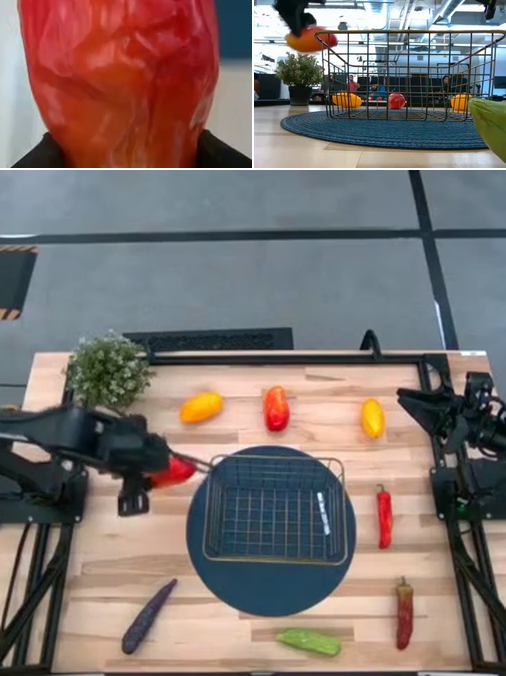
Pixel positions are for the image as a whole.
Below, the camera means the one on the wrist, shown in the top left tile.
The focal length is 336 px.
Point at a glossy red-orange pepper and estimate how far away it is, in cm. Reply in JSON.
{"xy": [118, 66], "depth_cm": 8.0}
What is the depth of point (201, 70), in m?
0.086
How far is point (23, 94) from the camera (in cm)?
29.5
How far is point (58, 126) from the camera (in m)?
0.092
